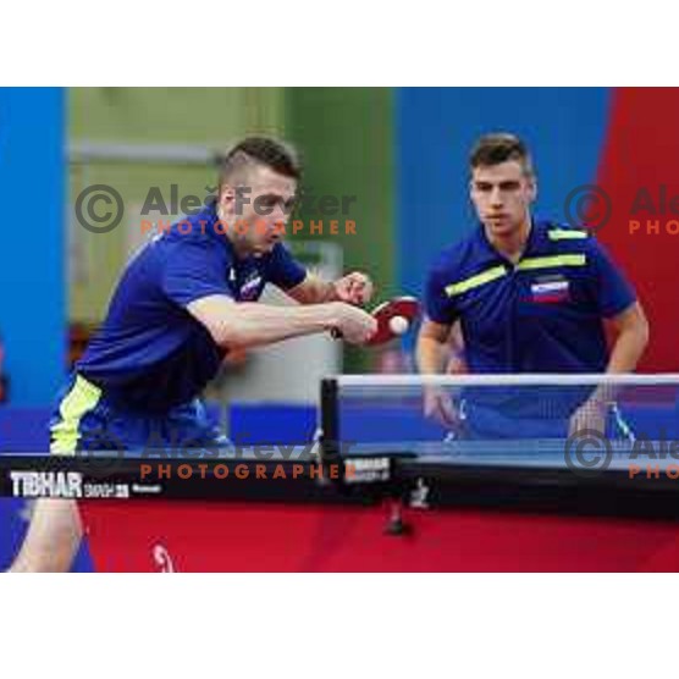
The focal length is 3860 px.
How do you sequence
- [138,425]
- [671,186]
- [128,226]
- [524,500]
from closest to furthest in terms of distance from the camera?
[524,500] → [138,425] → [671,186] → [128,226]

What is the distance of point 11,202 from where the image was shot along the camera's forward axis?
1426cm

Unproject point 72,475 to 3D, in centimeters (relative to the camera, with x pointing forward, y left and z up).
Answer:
(981, 68, -35)

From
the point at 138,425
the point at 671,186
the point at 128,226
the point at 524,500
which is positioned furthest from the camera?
the point at 128,226

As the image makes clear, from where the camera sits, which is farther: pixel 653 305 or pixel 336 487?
pixel 653 305

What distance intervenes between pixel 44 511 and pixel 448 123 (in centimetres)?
394

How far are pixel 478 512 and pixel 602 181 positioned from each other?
476cm

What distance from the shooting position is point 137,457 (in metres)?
9.76

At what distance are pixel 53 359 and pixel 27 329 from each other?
0.21 m

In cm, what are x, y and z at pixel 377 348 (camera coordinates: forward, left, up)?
(1291, -13, -3)

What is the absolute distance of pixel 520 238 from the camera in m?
11.8

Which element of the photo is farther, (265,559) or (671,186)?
(671,186)

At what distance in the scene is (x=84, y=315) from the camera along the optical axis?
56.4 ft

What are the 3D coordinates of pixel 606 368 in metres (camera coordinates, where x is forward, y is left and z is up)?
(11.76, -0.81, -0.09)

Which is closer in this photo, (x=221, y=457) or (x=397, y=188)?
(x=221, y=457)

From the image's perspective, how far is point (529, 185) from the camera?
12358mm

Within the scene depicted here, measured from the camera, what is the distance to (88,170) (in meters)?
17.1

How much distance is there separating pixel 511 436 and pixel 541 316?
5.64 feet

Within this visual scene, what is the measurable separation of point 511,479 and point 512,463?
0.60 feet

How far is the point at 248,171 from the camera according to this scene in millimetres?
11171

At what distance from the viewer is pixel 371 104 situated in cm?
1563

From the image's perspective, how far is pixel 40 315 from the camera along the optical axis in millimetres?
14546

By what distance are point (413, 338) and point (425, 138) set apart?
1813 millimetres
